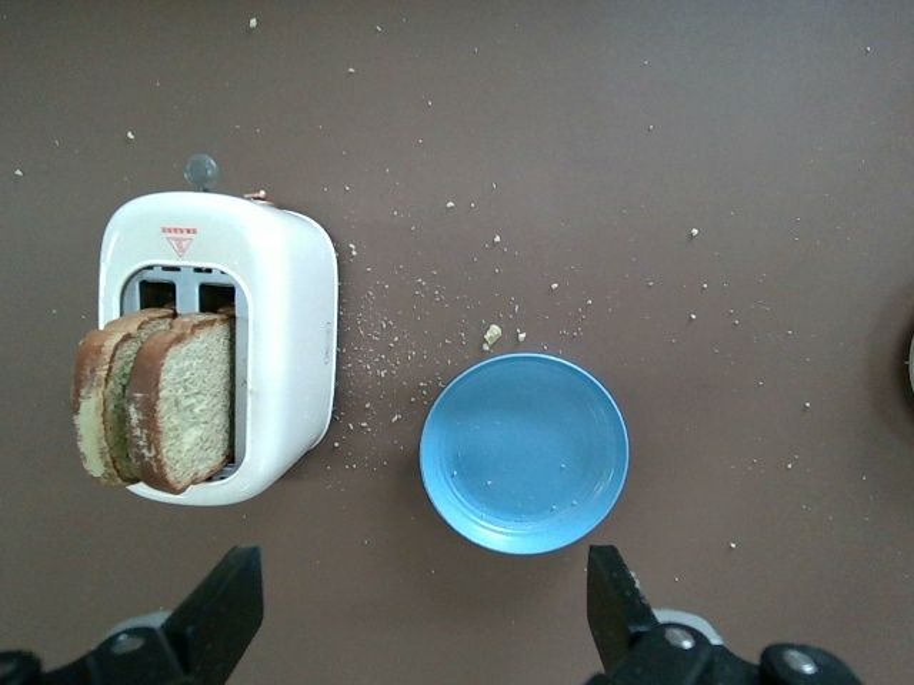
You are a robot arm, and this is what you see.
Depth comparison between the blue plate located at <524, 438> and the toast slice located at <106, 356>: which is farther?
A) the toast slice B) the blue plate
B) the blue plate
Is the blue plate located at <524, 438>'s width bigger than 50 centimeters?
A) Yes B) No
B) No
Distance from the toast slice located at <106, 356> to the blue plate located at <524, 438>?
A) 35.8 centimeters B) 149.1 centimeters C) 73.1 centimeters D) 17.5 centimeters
A) 35.8 centimeters
